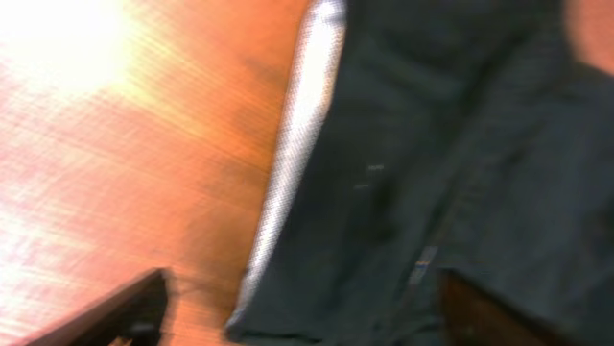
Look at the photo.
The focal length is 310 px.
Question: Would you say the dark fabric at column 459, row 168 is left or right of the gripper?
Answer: Right, as far as I can tell.

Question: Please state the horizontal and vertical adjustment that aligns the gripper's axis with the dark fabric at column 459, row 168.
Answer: The gripper should go 0.117m right and 0.029m down.

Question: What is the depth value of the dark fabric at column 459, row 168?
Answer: 0.238m.

